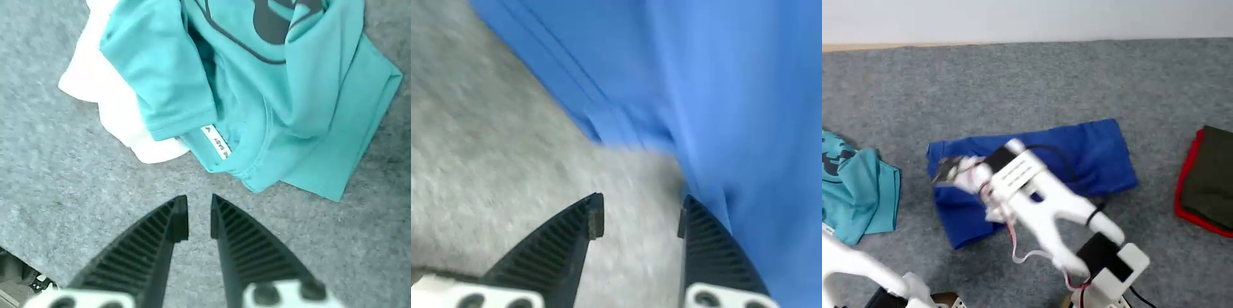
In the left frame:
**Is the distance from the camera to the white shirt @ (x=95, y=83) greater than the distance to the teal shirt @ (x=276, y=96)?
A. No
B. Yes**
B.

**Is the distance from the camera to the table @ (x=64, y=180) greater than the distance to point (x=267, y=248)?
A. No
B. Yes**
B.

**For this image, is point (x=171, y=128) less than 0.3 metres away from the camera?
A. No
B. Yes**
B.

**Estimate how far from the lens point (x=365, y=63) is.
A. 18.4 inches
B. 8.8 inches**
B.

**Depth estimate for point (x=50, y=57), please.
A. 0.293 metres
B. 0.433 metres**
A.

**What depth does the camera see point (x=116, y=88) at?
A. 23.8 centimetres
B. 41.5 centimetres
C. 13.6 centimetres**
A.

